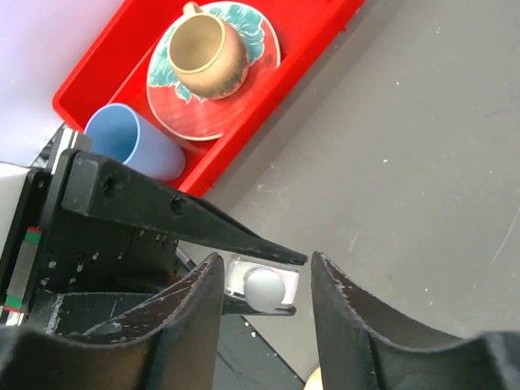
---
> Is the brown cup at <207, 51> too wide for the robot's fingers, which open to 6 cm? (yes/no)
Yes
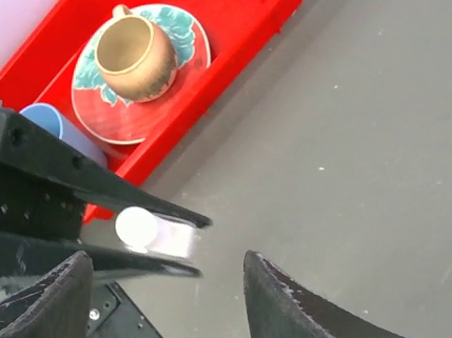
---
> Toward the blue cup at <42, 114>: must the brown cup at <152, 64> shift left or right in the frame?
Left
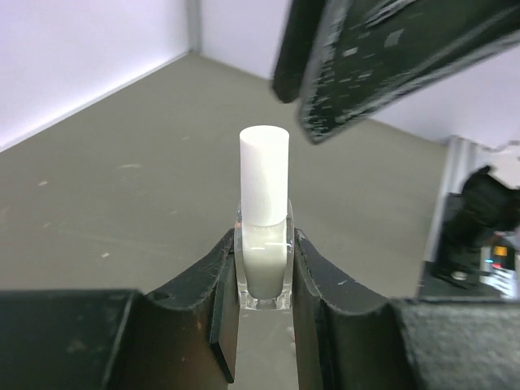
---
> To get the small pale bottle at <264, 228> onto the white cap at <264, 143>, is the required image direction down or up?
Up
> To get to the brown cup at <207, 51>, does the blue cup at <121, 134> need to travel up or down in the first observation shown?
Up
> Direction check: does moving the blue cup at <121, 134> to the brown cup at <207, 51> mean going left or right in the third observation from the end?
Right
